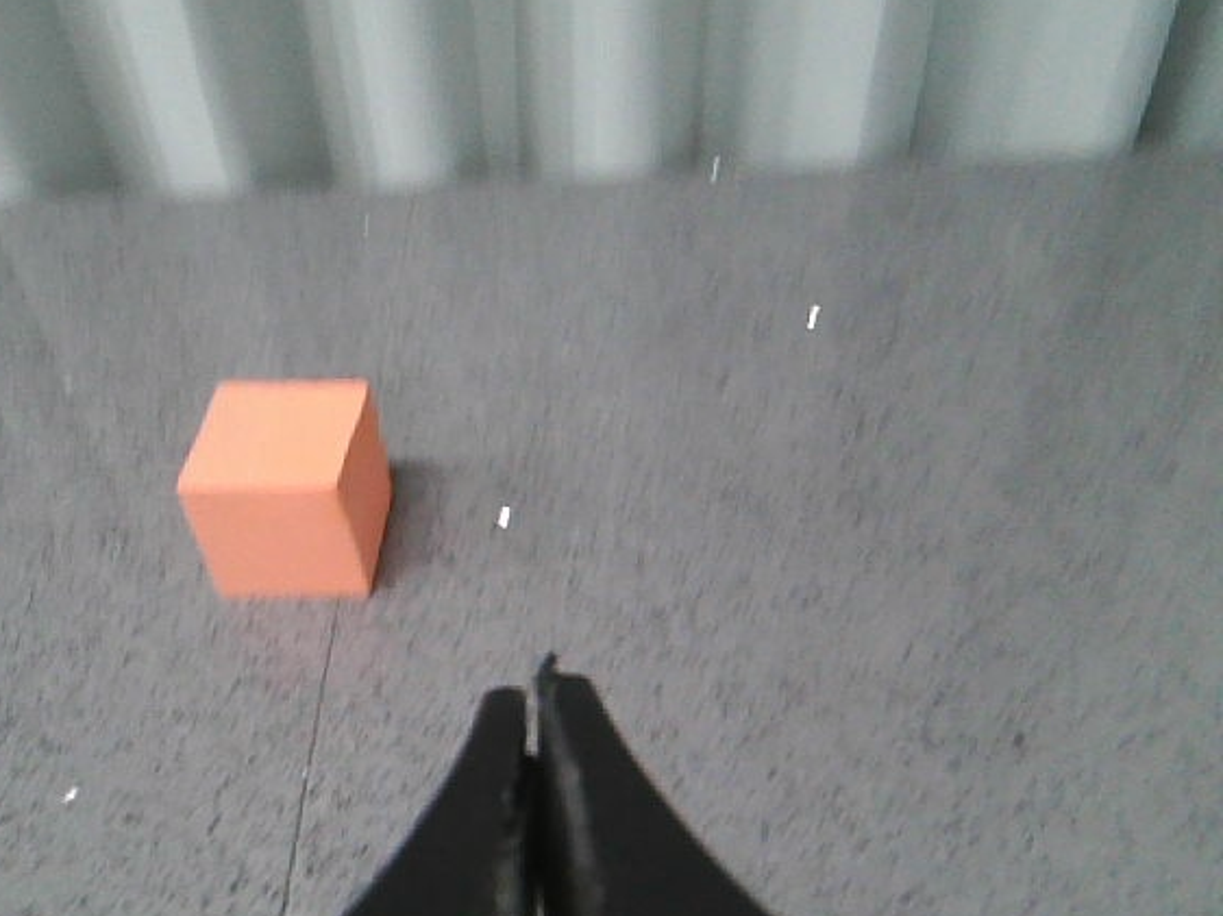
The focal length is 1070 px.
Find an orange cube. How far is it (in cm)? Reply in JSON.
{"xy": [288, 473], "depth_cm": 38.7}
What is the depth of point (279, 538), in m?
0.400
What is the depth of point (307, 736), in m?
0.377
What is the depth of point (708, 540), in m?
0.433
